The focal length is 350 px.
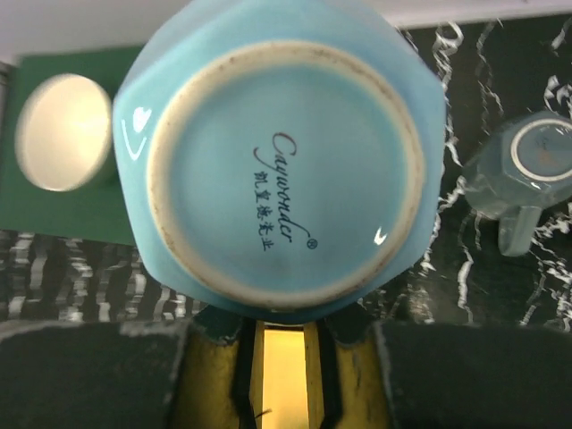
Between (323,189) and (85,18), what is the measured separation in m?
0.570

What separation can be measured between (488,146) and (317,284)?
276mm

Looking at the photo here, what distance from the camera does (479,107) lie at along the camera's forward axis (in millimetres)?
374

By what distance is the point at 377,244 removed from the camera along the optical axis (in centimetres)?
7.4

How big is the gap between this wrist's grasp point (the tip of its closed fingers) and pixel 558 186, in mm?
227

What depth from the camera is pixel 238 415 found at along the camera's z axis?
0.064 meters

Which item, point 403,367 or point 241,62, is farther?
point 241,62

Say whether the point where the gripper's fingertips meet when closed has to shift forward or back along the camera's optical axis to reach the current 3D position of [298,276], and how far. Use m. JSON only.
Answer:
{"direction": "back", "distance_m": 0.074}

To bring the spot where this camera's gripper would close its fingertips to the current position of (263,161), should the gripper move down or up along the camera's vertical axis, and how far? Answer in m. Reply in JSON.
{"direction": "up", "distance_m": 0.030}

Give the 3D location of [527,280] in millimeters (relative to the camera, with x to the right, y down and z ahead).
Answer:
(238, 62, 346)

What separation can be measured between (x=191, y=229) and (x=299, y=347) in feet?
1.204

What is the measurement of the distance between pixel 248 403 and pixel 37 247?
621mm

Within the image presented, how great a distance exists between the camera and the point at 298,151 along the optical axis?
0.219 ft

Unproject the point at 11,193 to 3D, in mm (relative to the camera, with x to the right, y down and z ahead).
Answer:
(-460, -41, 571)

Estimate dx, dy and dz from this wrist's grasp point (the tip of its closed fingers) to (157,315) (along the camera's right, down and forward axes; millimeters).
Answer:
(-176, 112, 319)

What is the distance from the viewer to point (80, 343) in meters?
0.033

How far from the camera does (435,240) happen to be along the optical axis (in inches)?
14.77

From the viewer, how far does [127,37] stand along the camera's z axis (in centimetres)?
51.7

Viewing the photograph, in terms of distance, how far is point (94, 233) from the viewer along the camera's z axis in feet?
1.680

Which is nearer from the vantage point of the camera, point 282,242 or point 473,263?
point 282,242

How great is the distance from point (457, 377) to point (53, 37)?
2.286 feet

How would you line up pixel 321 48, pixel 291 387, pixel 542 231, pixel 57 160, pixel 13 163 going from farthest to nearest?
pixel 13 163, pixel 57 160, pixel 291 387, pixel 542 231, pixel 321 48

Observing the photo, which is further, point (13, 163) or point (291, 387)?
point (13, 163)

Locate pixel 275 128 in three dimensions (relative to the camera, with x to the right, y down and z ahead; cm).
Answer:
(-0.3, -1.7, 6.5)

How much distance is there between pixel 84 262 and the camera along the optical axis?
1.687ft

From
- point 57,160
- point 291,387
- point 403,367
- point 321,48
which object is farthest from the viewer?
point 57,160

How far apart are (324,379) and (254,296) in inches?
1.07
